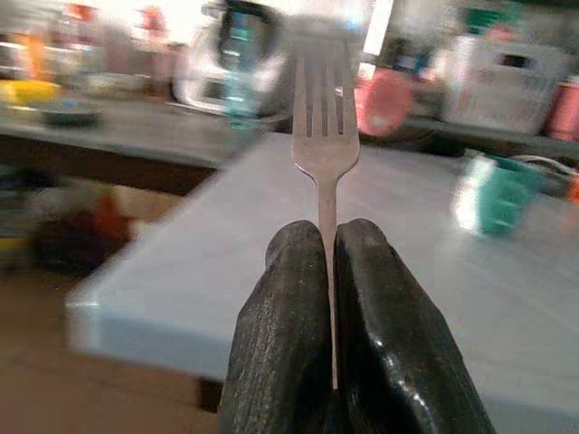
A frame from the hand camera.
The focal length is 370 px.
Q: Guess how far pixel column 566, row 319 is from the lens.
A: About 33.8cm
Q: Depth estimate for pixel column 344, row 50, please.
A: About 15.6cm
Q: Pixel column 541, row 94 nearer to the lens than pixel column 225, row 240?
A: No
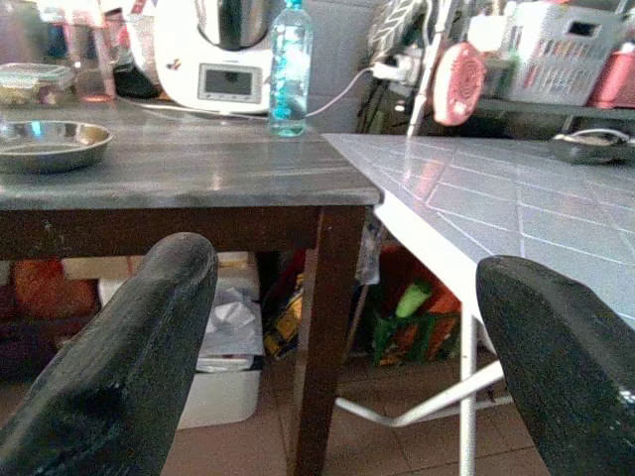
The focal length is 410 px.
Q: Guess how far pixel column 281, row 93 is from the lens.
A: About 68.0cm
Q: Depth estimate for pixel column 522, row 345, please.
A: About 8.1cm
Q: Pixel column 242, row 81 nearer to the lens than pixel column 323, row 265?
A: No
